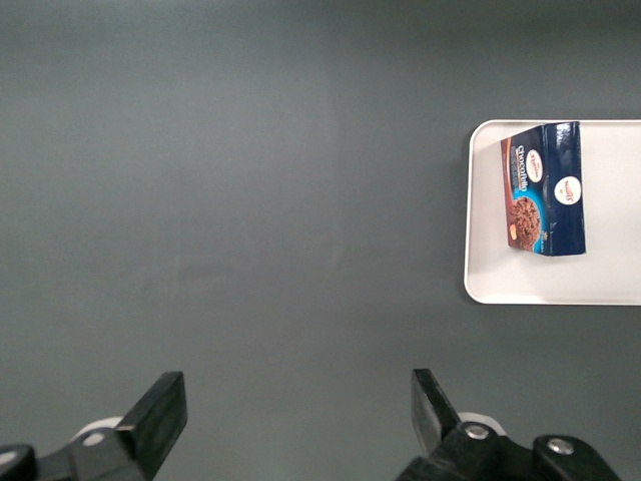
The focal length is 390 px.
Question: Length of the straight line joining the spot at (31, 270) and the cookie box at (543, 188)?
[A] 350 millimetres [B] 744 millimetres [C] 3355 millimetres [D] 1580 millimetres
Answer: B

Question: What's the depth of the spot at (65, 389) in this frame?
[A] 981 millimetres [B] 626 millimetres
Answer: B

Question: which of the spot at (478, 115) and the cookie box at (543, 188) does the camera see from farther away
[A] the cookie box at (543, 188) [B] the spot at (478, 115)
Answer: B

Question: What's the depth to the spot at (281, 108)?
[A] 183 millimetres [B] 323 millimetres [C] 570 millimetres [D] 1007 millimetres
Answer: C

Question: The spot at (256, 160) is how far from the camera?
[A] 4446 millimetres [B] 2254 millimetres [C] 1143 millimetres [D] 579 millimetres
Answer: D

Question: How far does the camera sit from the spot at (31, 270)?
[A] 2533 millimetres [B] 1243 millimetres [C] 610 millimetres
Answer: C

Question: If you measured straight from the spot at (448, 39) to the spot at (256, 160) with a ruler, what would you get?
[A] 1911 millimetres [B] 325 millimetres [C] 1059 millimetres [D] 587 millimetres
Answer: B

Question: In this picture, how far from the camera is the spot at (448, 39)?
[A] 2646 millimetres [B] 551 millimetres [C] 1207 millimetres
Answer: B

